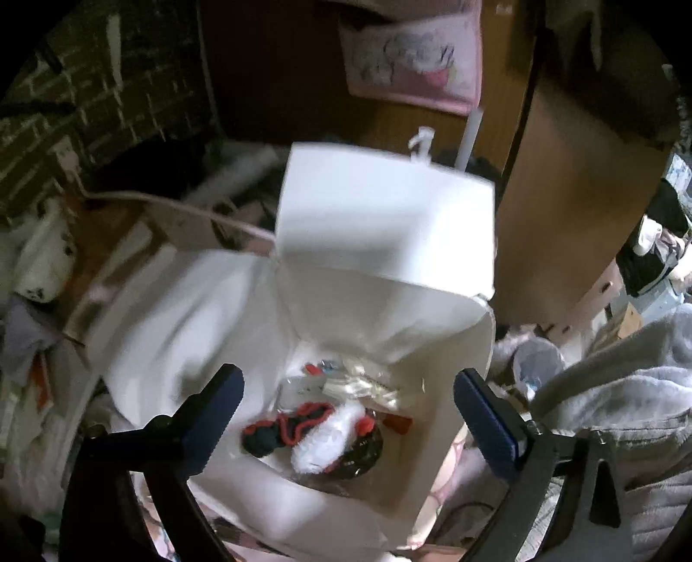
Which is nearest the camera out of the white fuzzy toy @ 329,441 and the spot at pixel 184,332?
spot at pixel 184,332
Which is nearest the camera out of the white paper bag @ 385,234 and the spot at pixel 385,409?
white paper bag @ 385,234
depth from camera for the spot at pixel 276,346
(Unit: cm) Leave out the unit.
21.8
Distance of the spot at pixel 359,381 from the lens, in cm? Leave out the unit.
26.2
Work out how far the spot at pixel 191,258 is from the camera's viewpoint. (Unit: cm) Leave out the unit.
19.8
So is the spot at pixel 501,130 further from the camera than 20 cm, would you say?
Yes.
